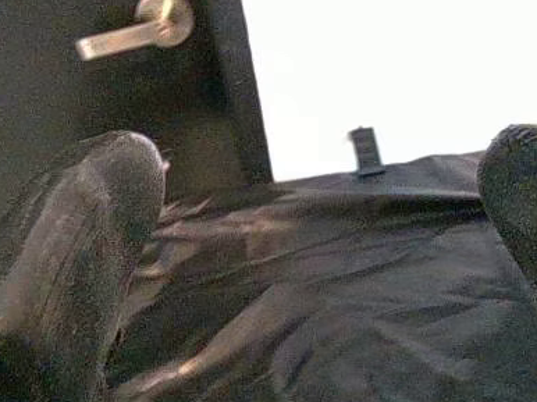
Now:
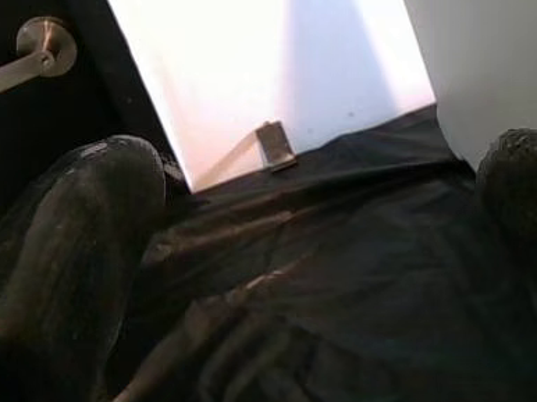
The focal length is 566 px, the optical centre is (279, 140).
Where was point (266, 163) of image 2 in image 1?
[355, 166]
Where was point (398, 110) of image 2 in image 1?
hidden
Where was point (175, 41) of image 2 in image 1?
[293, 33]
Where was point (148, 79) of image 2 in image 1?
[259, 65]
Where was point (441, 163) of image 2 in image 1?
hidden
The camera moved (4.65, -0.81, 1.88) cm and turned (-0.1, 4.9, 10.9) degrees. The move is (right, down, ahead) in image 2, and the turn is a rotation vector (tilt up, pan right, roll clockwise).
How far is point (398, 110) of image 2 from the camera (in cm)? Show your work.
Match in image 1: hidden, so can't triangulate
Depth ≈ 62.9 cm
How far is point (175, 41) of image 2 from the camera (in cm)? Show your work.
Match in image 1: (293, 33)
Lens distortion: small
With the camera's turn undone = (293, 33) rotated by (0.1, -4.9, -10.9) degrees = (224, 36)
Shift in x = 224 - 175 = 49 px
Pixels from centre = 224 - 279 = -55 px
Depth = (focal length * move right - pixels from centre * move ahead) / shift = (566 * 4.65 - (-55) * 1.88) / 49 = (2631.9 - (-103.4)) / 49 = 2735.3 / 49 = 55.8 cm
